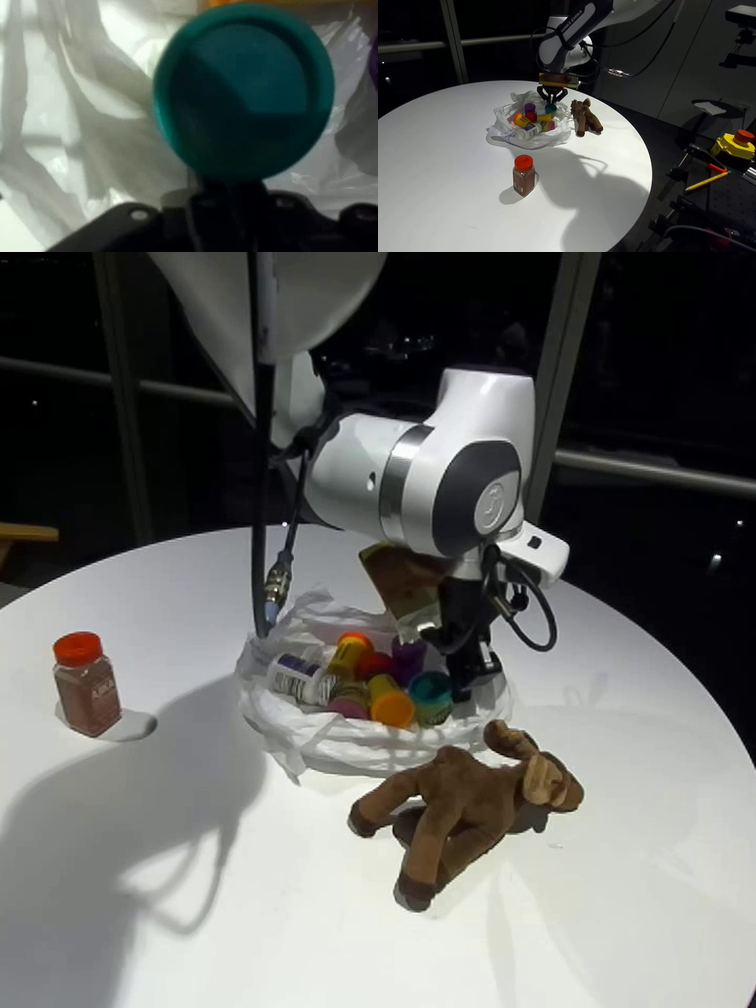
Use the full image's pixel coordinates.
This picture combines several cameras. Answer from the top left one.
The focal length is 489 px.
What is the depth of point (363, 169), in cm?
20.8
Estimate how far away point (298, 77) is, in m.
0.131
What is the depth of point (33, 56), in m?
0.143
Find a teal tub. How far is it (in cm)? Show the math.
Location: (243, 92)
Edge pixels: (152, 92), (334, 92)
Apparent size = 334 - 152 = 182 px
Actual size ≈ 4.8 cm
Depth = focal length · actual size / apparent size = 489 · 4.8 / 182 = 12.9 cm
